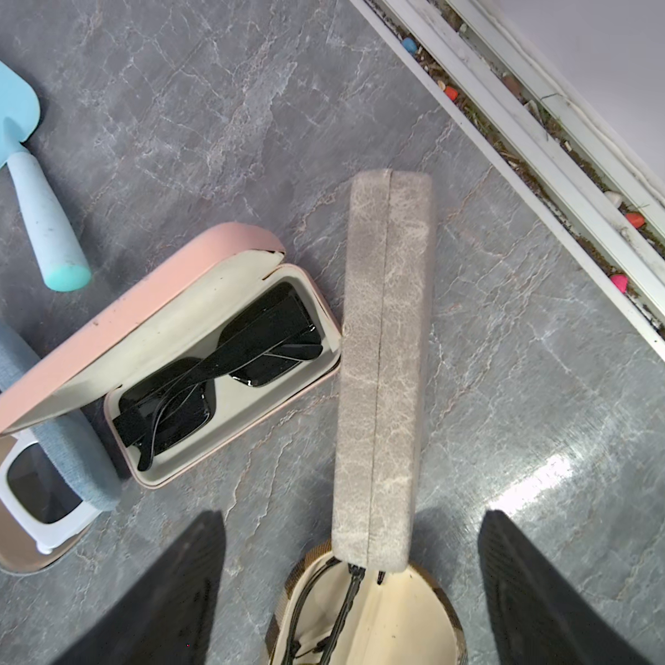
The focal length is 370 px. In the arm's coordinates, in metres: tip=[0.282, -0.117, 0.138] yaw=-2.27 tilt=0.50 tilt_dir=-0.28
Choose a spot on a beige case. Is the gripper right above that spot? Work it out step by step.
Beige case: at (382, 357)
Where the gripper would land: (380, 453)
Gap right in the image ≈ 0.000 m
Gap up in the image ≈ 0.038 m
Image right, in the arm's axes = (cos(yaw), sin(yaw)) = (cos(-2.27), sin(-2.27)) = (-0.644, -0.765)
Image up, in the arm's axes = (-sin(yaw), cos(yaw)) = (0.765, -0.644)
Move = gap right × image right + gap up × image up = 0.000 × (-0.644, -0.765) + 0.038 × (0.765, -0.644) = (0.029, -0.024) m
Goal = tip + move = (0.282, -0.117) + (0.029, -0.024) = (0.311, -0.141) m
Distance to move = √(0.029² + (-0.024)²) = 0.038 m
Lined up (within 0.02 m)? 0.038 ≥ 0.02, so no
